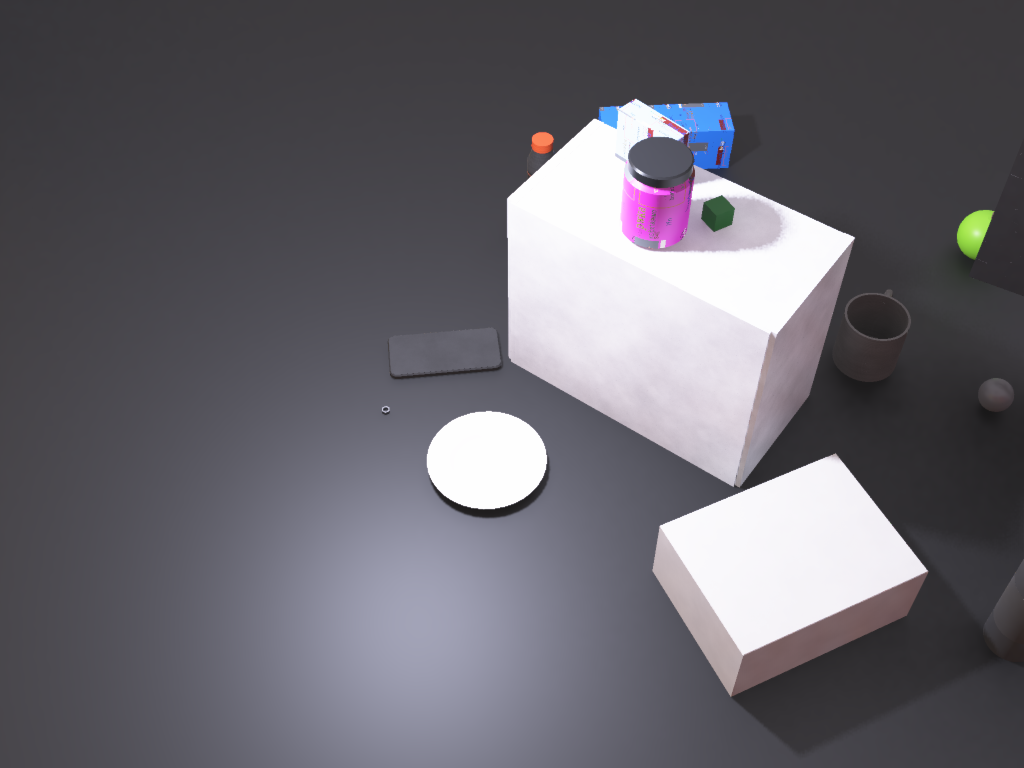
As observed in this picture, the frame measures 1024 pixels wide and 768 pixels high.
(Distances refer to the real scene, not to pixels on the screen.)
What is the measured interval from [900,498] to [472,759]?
0.605 m

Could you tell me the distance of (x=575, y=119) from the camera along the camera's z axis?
1.957 meters

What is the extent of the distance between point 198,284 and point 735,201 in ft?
2.496

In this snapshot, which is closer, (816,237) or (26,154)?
(816,237)

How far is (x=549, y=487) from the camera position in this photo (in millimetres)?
1514

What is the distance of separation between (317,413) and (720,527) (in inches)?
21.27

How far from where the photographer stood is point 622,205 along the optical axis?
1.360 metres

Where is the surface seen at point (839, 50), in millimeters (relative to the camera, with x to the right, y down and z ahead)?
(544, -554, 2068)

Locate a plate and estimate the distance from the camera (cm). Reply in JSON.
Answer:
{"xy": [486, 460], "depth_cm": 153.5}

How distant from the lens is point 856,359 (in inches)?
62.74

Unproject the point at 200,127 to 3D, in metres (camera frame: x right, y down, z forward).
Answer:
(-0.487, -0.401, 1.947)

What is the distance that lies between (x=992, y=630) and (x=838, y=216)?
0.688 m

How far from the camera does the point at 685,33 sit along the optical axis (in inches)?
82.65

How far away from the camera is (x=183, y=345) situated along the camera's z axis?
1.661m

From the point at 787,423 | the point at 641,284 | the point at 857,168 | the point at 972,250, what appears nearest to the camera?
the point at 641,284

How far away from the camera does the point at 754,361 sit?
4.395 ft

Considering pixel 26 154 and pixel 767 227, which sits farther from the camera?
pixel 26 154

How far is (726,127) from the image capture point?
1.829 meters

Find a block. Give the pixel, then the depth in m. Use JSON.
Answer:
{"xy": [717, 213], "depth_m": 1.375}
